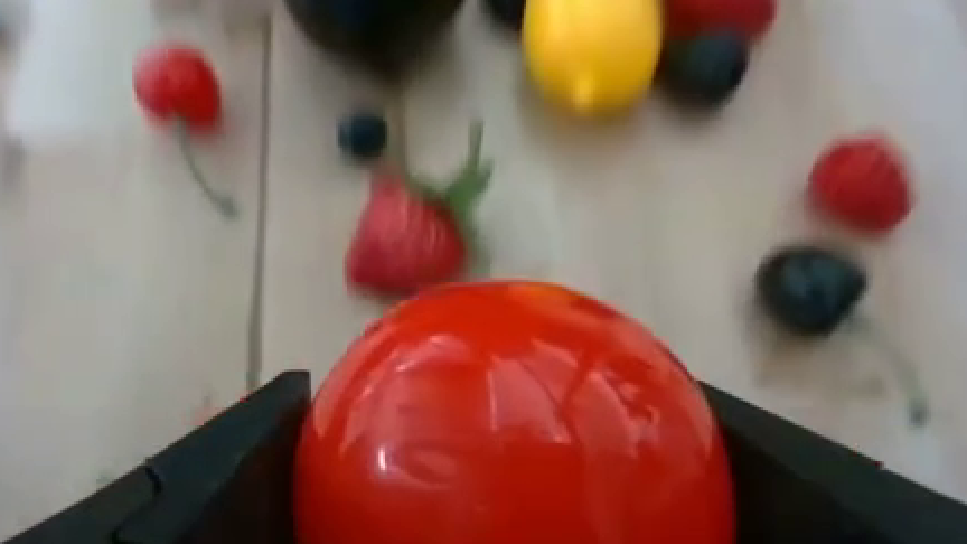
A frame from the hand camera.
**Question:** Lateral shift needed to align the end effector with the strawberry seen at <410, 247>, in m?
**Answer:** 0.014 m left.

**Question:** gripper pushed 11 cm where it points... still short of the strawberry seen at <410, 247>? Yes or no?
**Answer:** No.

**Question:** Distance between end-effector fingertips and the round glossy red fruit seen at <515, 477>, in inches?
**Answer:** About 1.5 in.

